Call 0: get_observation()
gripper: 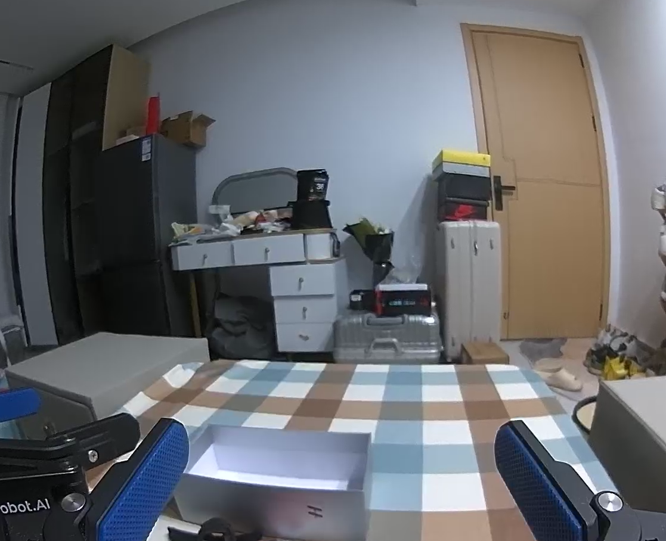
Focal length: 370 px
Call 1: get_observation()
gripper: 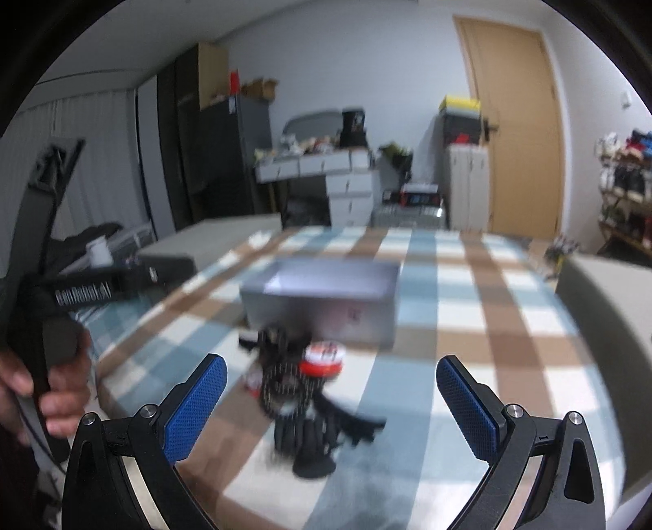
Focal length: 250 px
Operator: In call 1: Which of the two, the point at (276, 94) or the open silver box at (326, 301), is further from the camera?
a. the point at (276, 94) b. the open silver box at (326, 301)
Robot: a
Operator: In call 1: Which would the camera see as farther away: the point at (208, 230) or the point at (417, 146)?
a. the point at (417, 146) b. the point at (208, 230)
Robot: a
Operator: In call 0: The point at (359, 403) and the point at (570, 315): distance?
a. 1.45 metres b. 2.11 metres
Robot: b
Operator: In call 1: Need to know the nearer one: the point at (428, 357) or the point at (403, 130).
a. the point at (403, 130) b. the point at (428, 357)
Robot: b
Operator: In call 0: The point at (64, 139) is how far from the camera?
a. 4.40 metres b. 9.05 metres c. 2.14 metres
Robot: c
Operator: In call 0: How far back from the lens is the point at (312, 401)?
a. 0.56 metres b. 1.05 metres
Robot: a
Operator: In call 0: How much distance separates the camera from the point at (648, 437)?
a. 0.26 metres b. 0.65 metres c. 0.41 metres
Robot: a
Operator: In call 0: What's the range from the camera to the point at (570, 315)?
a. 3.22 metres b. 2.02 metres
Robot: b
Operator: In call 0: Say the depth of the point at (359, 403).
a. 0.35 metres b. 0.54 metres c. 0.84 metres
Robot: b
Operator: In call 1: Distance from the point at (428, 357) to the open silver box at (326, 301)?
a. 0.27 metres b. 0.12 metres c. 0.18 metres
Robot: b
